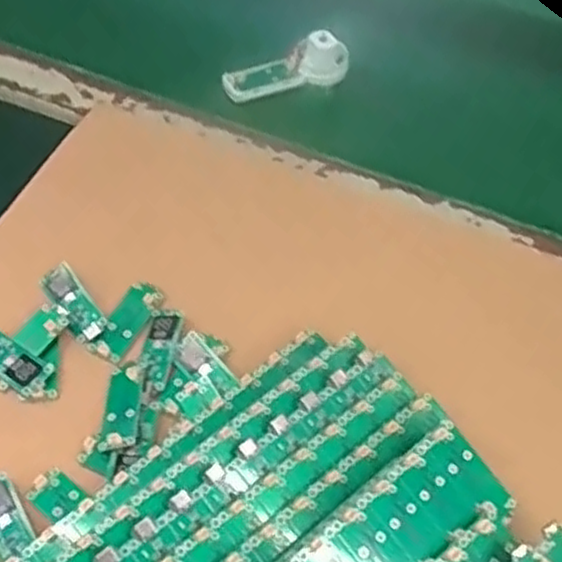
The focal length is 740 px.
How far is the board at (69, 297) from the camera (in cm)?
40.6
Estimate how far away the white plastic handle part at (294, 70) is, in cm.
53.5
